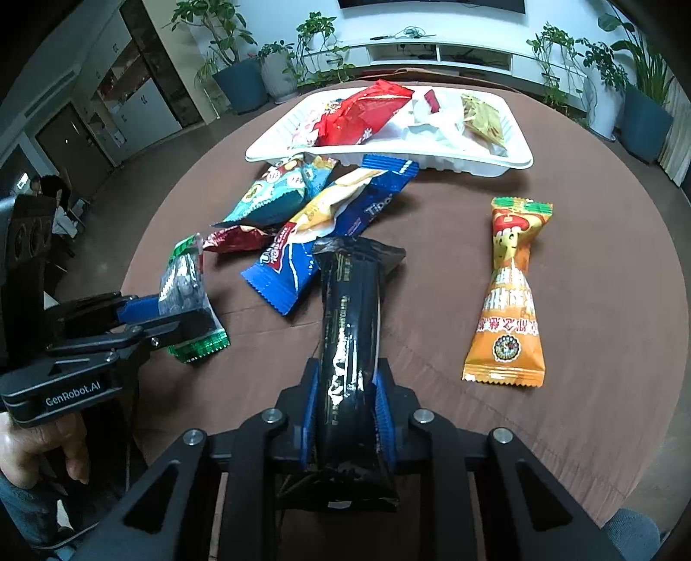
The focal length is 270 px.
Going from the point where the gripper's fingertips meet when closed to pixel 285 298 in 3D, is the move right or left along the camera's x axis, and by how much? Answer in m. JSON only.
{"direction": "left", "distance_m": 0.037}

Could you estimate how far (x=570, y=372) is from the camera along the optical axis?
4.13 inches

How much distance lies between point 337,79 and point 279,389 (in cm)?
218.8

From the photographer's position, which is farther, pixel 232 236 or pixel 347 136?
pixel 347 136

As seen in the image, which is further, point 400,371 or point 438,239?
point 438,239

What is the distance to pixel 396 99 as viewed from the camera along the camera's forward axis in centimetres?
20.3

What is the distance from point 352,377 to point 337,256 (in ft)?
0.178

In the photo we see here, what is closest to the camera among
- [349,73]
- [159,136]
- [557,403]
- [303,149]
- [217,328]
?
[557,403]

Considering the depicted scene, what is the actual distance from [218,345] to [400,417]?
0.131 meters

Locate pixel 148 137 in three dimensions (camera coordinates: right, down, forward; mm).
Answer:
(-2784, -2279, 2403)

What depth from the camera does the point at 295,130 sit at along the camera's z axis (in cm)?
27.9

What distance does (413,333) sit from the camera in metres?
0.140

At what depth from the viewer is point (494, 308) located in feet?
0.391

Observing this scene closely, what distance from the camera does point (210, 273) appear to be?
200mm

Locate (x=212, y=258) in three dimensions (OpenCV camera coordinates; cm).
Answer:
(-11.8, -3.5, 20.9)

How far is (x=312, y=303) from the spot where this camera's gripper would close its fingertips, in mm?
53

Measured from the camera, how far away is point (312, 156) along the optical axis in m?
0.203

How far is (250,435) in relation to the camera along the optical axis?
0.063 m

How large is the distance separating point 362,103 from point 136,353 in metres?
0.276

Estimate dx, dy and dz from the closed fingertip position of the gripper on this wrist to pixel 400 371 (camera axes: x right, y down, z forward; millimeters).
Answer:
(27, 1, 2)

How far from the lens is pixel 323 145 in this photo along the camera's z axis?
23.0cm

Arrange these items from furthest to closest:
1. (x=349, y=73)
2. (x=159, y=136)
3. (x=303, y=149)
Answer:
(x=159, y=136), (x=349, y=73), (x=303, y=149)

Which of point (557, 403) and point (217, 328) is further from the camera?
point (217, 328)

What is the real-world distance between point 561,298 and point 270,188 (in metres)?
0.213

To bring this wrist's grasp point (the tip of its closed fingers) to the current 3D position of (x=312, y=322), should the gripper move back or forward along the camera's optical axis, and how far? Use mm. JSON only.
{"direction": "forward", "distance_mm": 27}

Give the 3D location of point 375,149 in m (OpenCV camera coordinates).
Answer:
(0.023, -0.119, 0.187)

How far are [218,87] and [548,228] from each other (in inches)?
120.71
